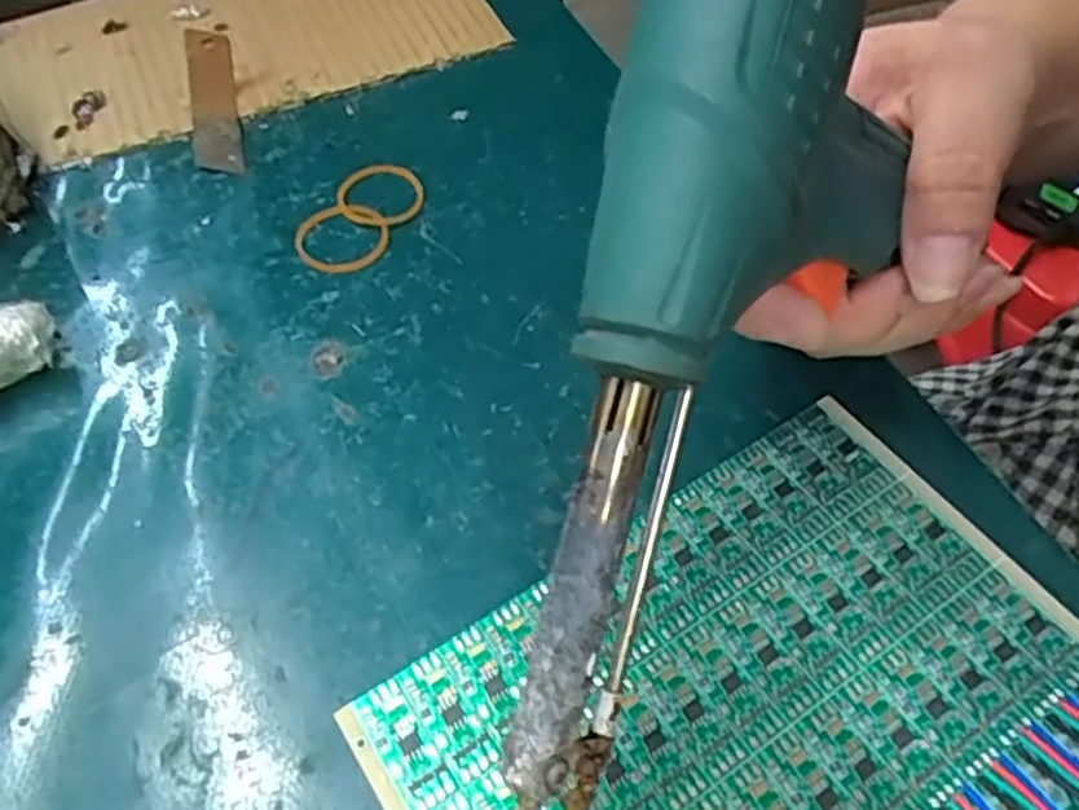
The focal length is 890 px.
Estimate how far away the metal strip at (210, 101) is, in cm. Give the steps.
Edges: (205, 30), (219, 171)
Real size: about 5.7 cm
Size in the image = sqrt((219 - 205)^2 + (171 - 30)^2) = 142 px
Distance = focal length * real size / size in the image = 890 * 5.7 / 142 = 35.7 cm
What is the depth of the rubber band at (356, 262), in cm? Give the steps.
Edges: (293, 239), (390, 239)
Real size: about 3.4 cm
Size in the image = 390 - 293 = 97 px
Distance = focal length * real size / size in the image = 890 * 3.4 / 97 = 31.2 cm
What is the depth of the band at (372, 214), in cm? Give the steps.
Edges: (336, 195), (425, 195)
Real size: about 3.3 cm
Size in the image = 425 - 336 = 89 px
Distance = focal length * real size / size in the image = 890 * 3.3 / 89 = 33.0 cm
